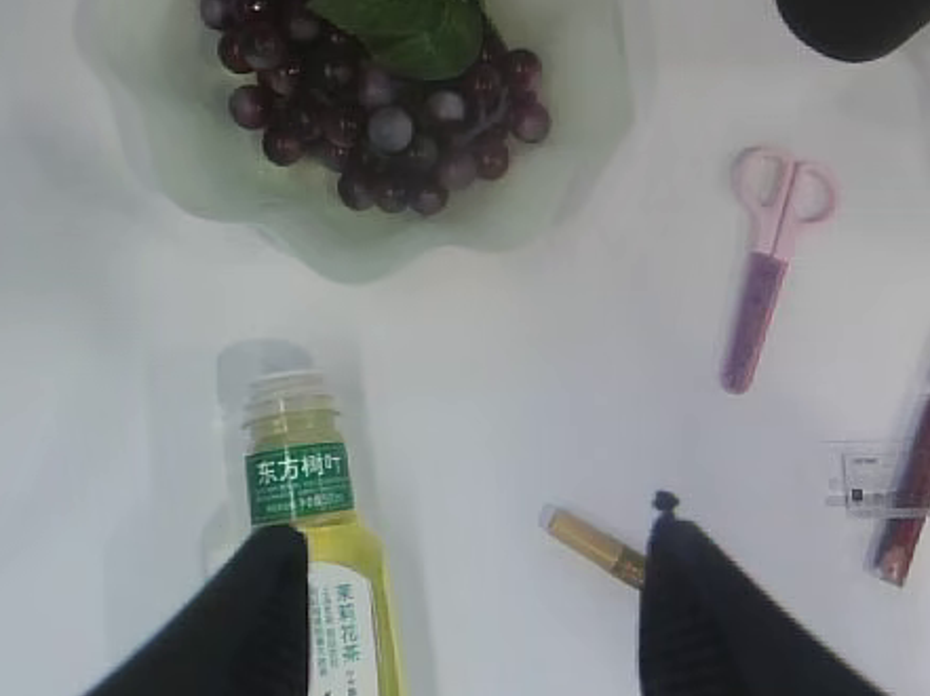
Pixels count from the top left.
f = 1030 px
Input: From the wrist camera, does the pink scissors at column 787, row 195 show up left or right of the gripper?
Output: Right, I think.
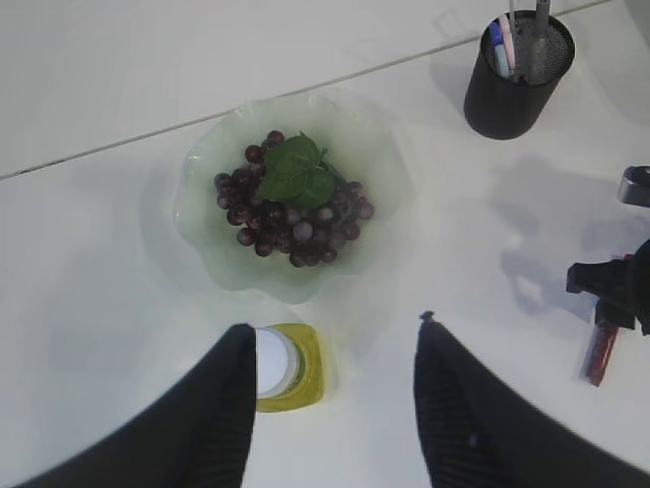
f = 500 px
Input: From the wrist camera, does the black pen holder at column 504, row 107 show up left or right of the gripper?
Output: Right, I think.
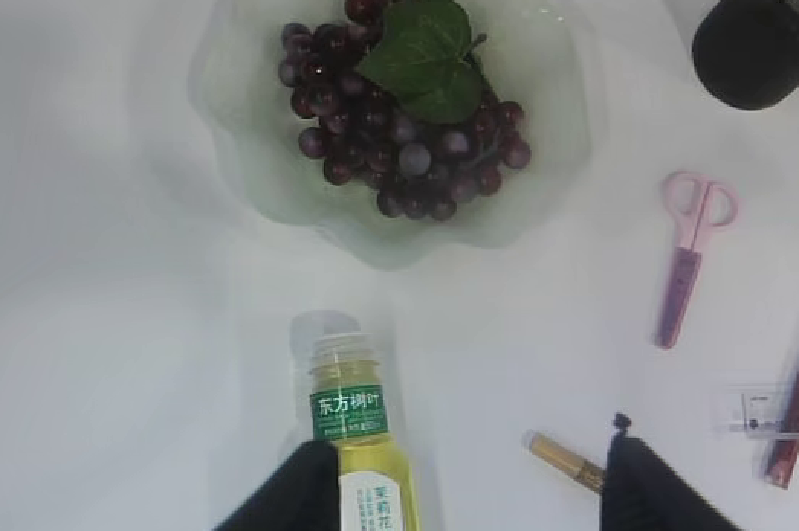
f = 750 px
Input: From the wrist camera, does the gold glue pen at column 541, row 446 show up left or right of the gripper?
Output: Right, I think.
